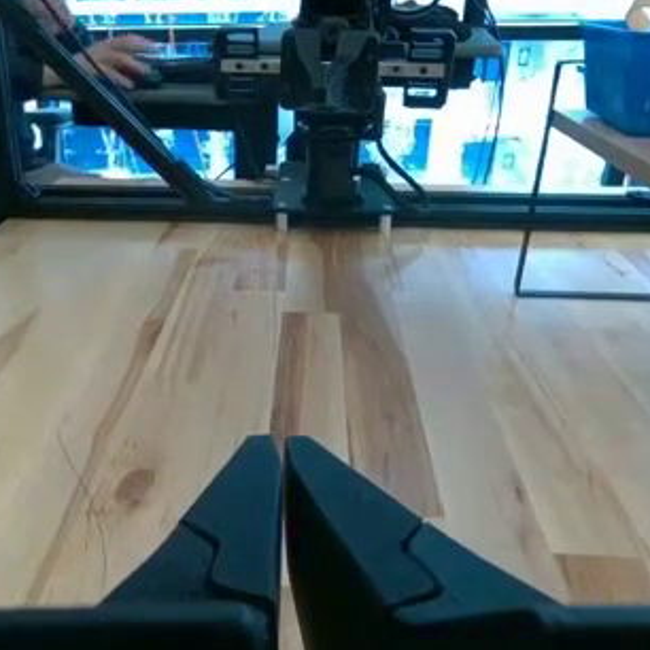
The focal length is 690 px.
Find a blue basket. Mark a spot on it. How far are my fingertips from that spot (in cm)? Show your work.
Where the fingertips would meet: at (293, 460), depth ≈ 10.9 cm
Blue basket: at (629, 56), depth ≈ 40.8 cm
Ahead = object depth − fingertip depth = 40.8 − 10.9 = 29.9 cm
Right of the fingertips ≈ 23.0 cm
Down from the fingertips ≈ -19.0 cm
Straight-line distance = √(ahead² + right² + down²) = √(29.9² + 23.0² + (-19.0)²) = 42.2 cm
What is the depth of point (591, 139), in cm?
44.7
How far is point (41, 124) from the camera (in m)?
0.81
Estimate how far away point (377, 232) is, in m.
0.66
